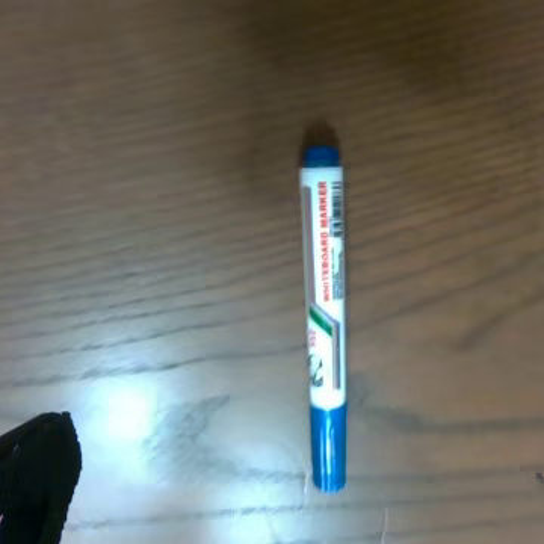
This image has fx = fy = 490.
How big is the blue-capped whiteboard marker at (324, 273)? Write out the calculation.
True size ≈ 15.1 cm
Edge pixels: (320, 124), (331, 490)
Size in pixels = √((331 − 320)² + (490 − 124)²) = 366 px
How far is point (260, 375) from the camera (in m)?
0.206
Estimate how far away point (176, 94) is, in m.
0.183
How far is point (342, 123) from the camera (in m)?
0.190
